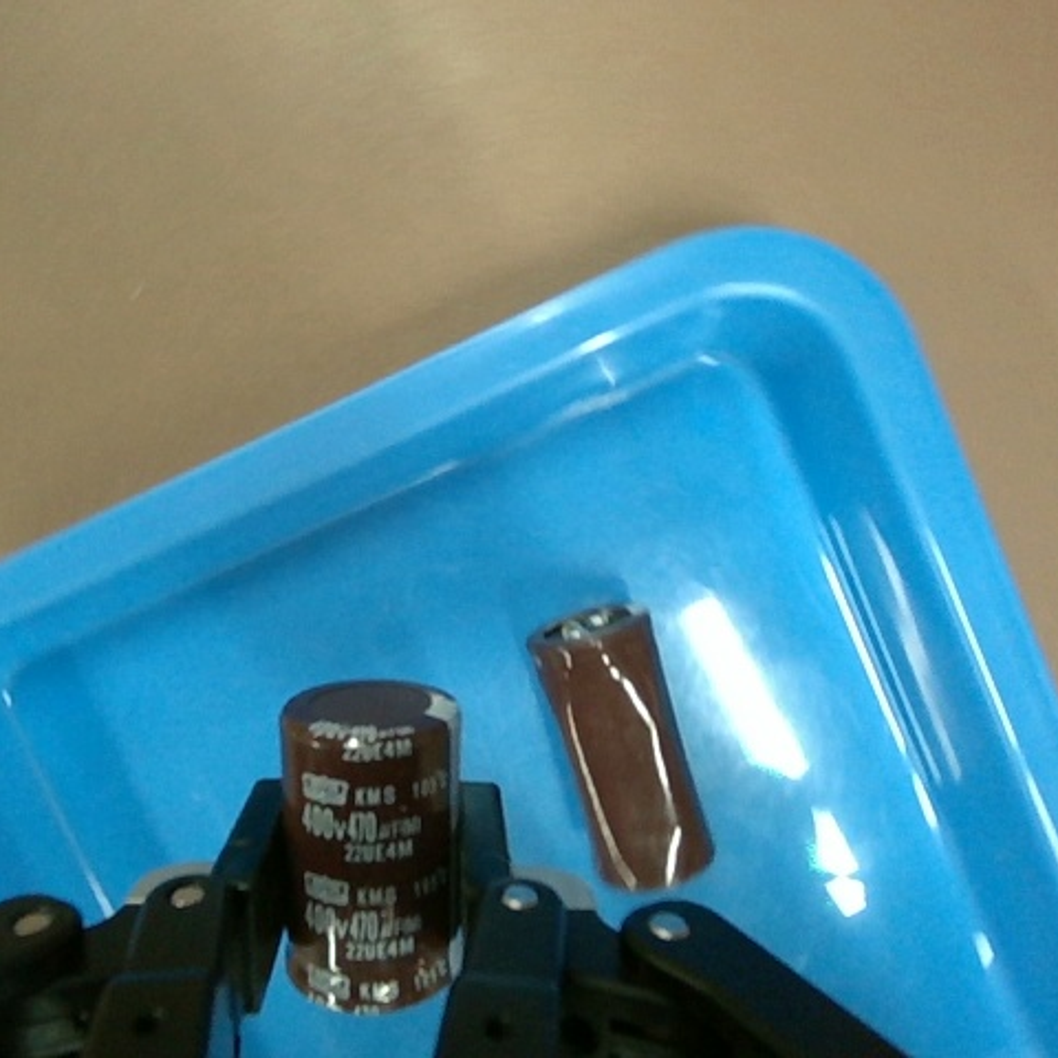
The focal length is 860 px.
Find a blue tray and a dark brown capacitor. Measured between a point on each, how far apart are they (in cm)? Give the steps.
Blue tray: at (708, 439), depth ~ 20.8 cm
Dark brown capacitor: at (369, 748), depth ~ 12.7 cm
Offset in the image plane ~ 9.5 cm
Depth offset = 20.8 - 12.7 = 8.1 cm
Total distance = sqrt(offset in the image plane**2 + depth offset**2) = sqrt(9.5**2 + 8.1**2) = 12.5 cm
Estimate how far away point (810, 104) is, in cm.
19.8
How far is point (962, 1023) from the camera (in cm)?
21.8
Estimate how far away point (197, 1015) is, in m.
0.087
